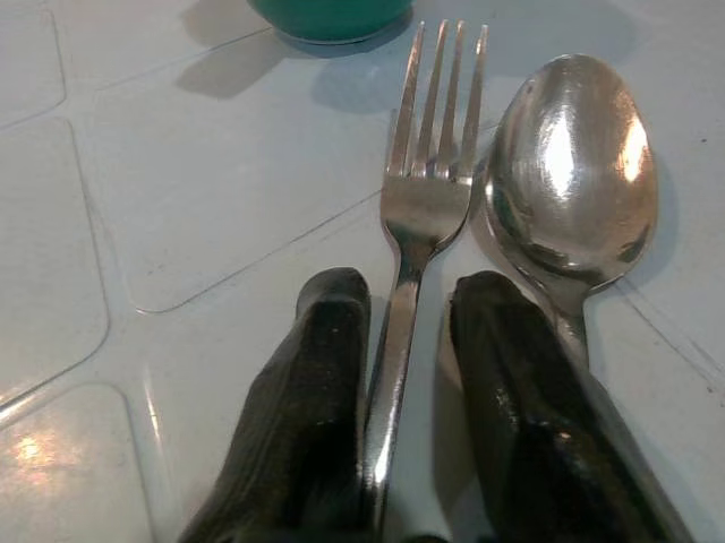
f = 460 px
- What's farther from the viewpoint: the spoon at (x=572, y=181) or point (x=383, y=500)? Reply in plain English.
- Between the spoon at (x=572, y=181) and point (x=383, y=500), the object deeper in the scene is the spoon at (x=572, y=181).
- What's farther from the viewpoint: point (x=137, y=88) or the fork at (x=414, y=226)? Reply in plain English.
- Between point (x=137, y=88) and the fork at (x=414, y=226), the object deeper in the scene is point (x=137, y=88).
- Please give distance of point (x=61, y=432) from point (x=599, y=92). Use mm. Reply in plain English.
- The straight-line distance between point (x=61, y=432) and point (x=599, y=92) is 142mm.
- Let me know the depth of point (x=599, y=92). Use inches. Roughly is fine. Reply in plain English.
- The depth of point (x=599, y=92) is 4in.
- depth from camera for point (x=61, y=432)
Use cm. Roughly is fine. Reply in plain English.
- Measured from the camera, point (x=61, y=432) is 9cm away.
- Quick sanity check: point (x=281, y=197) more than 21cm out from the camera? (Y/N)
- N.
